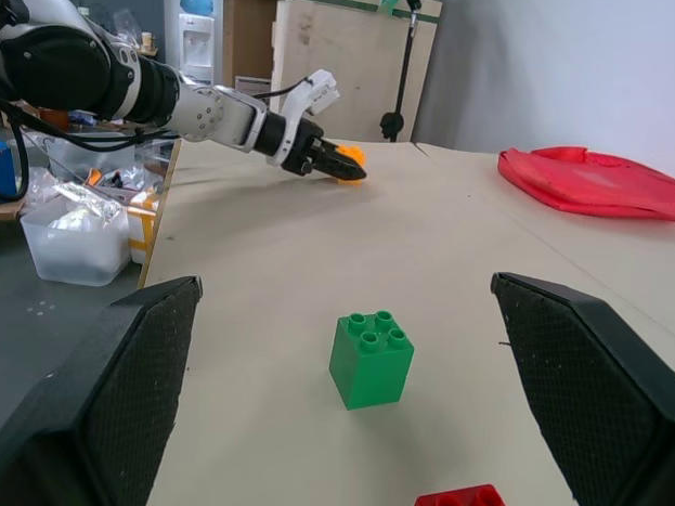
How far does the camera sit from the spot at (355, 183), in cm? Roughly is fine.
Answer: 56 cm
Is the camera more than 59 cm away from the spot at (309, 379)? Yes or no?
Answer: No
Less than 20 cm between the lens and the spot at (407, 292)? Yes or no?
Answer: No
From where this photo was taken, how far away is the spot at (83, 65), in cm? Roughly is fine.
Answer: 29 cm
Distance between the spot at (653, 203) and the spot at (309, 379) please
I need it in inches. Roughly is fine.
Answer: 23 in
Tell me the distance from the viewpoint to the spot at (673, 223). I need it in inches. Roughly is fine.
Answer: 25 in
